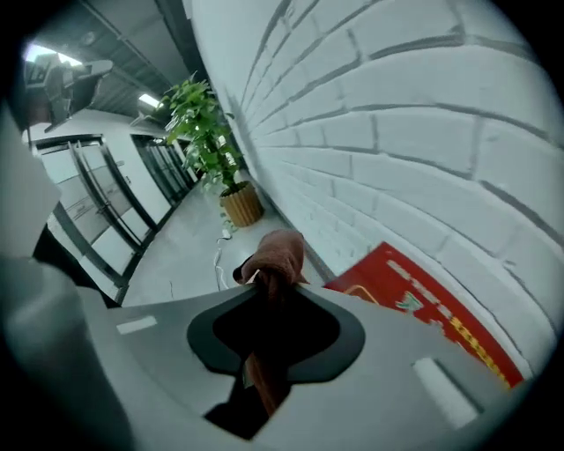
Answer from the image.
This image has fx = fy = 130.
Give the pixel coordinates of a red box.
[379, 275]
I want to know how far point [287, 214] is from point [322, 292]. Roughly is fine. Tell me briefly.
Around 91 cm, point to point.
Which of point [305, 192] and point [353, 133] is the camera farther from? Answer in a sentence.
I think point [305, 192].
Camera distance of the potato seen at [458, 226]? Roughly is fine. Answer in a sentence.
I can't answer that: there isn't a potato in the photo.
